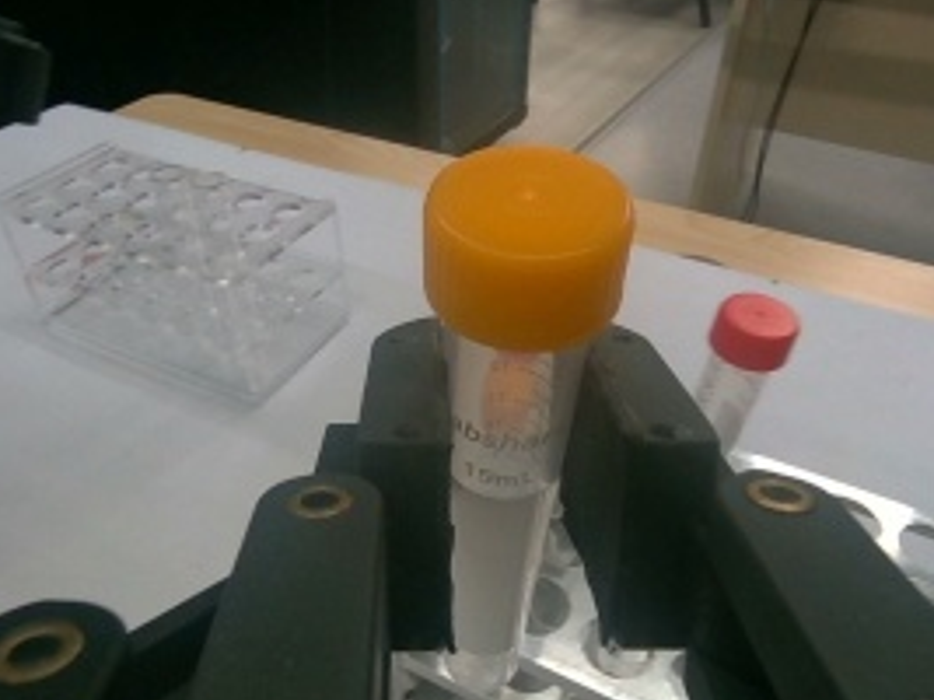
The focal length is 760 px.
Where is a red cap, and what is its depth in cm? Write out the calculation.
Position in the image: (757, 327)
Endpoints: (715, 315), (789, 347)
Apparent size = sqrt((789 - 715)**2 + (347 - 315)**2) = 81 px
Actual size ~ 2.0 cm
Distance from the camera = focal length * actual size / apparent size = 760 * 2.0 / 81 = 18.8 cm
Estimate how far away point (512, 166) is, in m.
0.08
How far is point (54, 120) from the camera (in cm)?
64.2
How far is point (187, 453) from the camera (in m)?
0.35
